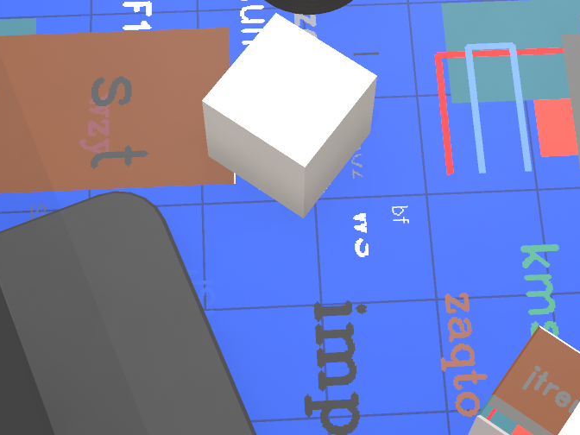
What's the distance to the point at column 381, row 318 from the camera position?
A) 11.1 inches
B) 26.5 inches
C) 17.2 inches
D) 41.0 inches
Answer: B) 26.5 inches
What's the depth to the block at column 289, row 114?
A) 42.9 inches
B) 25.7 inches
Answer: B) 25.7 inches
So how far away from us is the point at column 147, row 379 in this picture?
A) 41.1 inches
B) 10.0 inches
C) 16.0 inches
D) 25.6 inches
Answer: D) 25.6 inches
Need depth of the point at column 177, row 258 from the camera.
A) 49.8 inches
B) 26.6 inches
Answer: B) 26.6 inches
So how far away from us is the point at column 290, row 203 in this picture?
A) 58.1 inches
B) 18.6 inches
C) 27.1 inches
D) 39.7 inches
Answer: C) 27.1 inches
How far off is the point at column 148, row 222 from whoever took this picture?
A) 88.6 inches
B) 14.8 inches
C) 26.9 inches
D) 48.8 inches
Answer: C) 26.9 inches
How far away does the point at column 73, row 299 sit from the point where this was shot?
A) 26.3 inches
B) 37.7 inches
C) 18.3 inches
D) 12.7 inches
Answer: A) 26.3 inches
